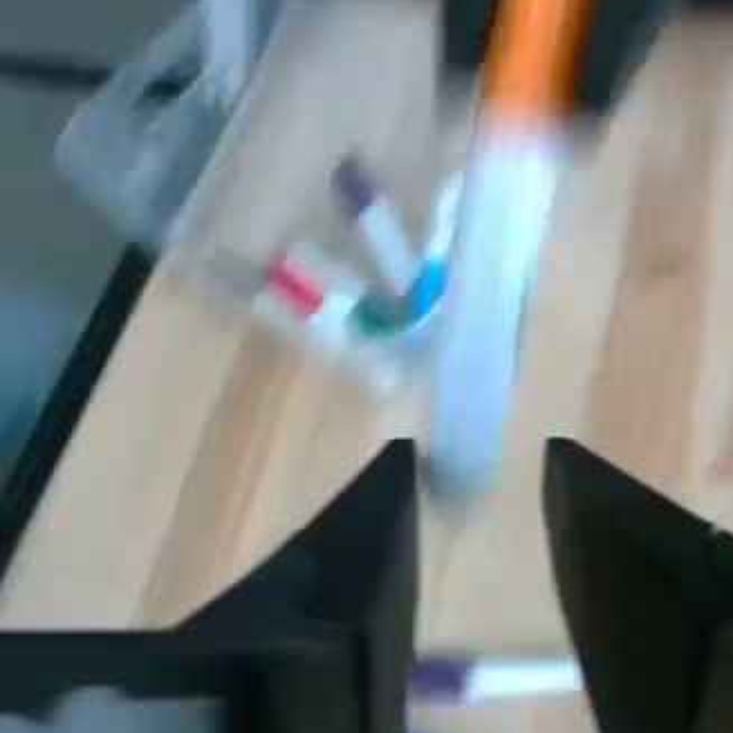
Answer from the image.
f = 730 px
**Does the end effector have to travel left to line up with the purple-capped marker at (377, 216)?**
Yes

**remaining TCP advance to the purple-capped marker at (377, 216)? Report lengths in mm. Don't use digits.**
Two hundred eighty-five millimetres

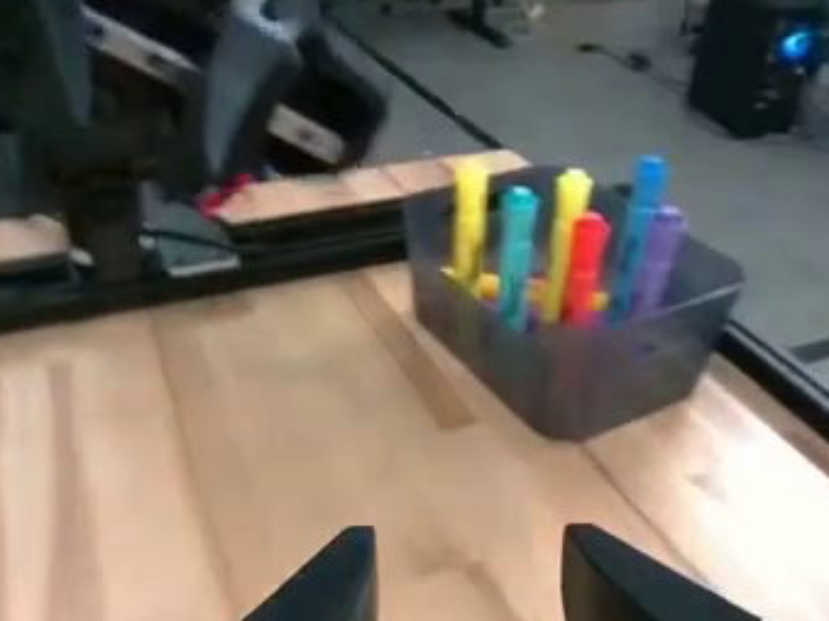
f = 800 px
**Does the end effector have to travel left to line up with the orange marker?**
No

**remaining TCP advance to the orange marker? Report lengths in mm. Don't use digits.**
Three hundred twenty-three millimetres

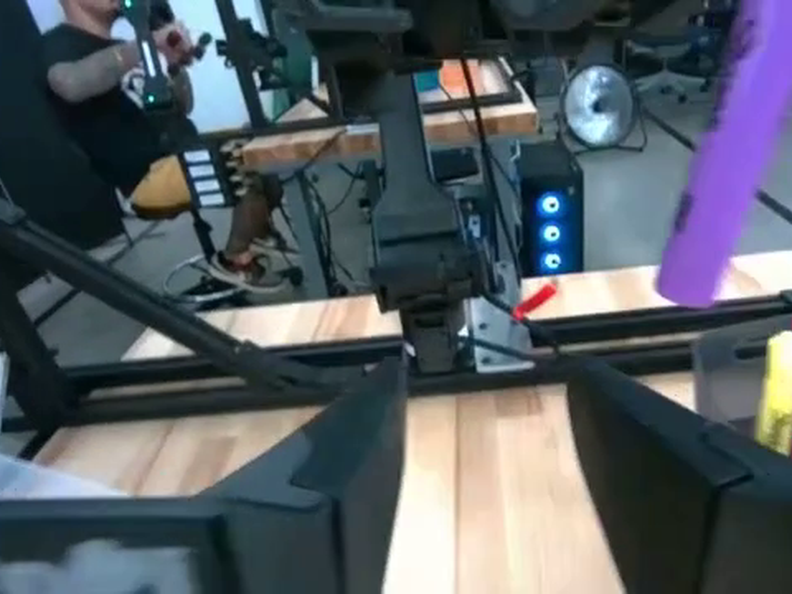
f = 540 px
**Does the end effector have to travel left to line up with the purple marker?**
No

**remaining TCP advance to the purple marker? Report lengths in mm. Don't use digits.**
Forty-nine millimetres

